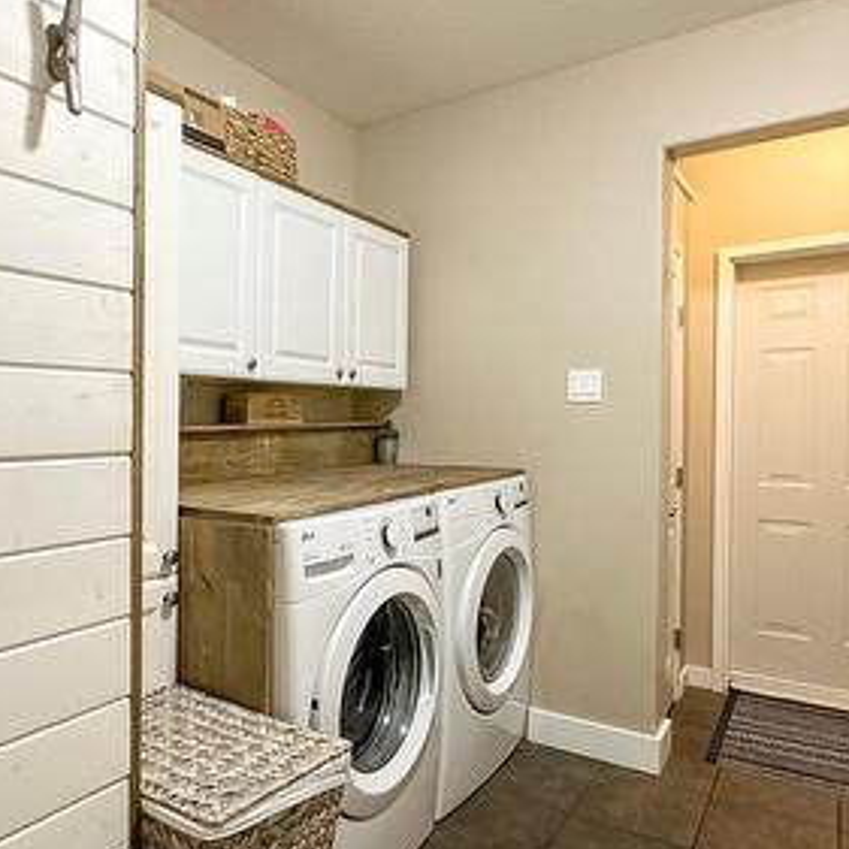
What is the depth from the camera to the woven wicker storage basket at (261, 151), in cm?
231.1
